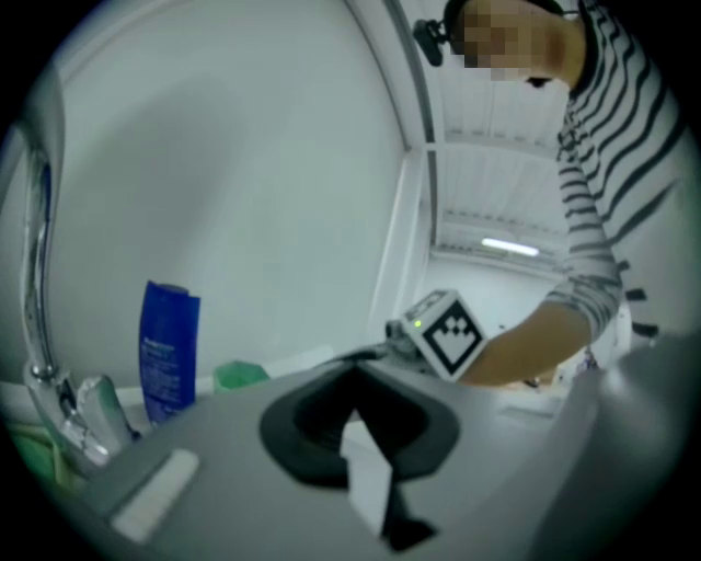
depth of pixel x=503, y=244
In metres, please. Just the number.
2.533

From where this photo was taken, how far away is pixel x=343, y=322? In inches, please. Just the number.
34.4

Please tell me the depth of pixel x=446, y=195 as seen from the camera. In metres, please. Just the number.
2.303

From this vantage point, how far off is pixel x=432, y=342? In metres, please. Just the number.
0.125

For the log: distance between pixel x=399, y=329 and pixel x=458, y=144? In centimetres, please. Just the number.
206.5

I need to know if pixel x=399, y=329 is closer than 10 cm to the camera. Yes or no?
no

